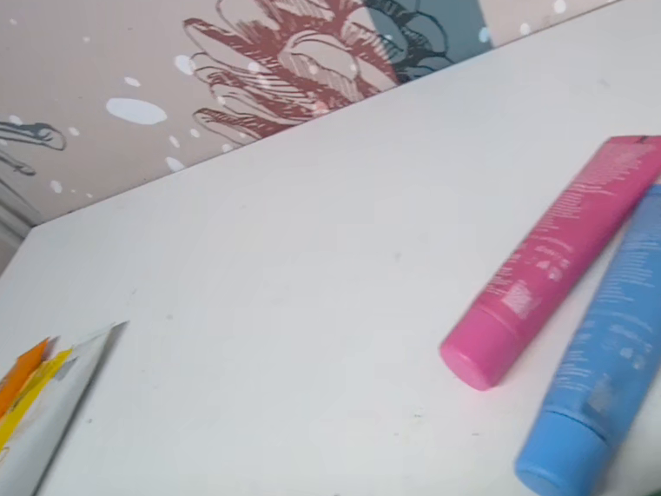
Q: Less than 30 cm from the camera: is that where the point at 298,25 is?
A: no
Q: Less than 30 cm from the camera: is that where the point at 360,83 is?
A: no
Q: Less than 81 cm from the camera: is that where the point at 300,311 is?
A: yes
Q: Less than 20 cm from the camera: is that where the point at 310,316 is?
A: no
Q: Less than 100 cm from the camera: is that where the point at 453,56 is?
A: yes
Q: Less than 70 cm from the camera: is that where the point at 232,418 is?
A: yes
